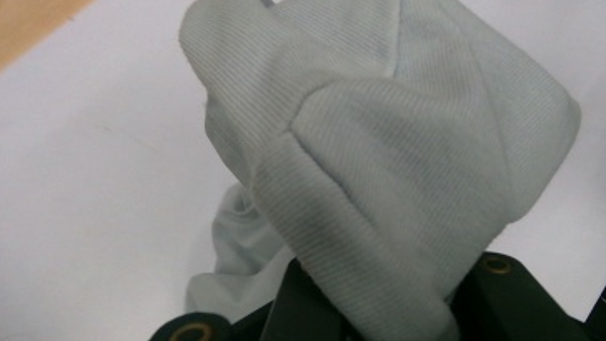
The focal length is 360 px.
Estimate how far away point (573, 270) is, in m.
0.30
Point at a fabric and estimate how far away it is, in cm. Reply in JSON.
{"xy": [390, 125], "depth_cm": 6.5}
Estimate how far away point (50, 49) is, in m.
0.30
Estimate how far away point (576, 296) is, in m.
0.30
